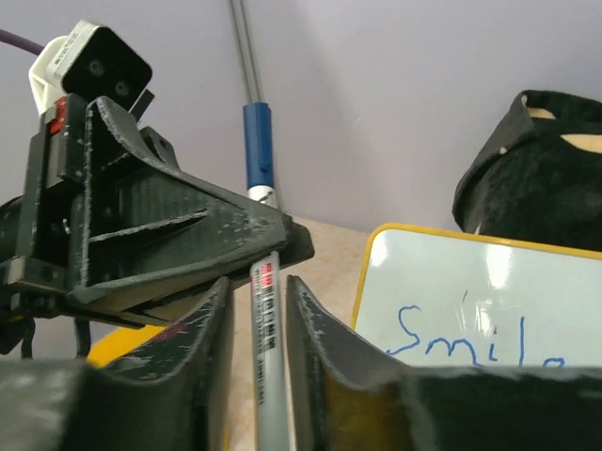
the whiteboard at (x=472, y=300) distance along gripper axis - 10.5 cm
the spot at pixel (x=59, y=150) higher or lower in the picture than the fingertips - higher
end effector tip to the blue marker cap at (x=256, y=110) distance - 7.4 cm
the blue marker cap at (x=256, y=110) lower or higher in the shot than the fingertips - higher
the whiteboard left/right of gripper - right
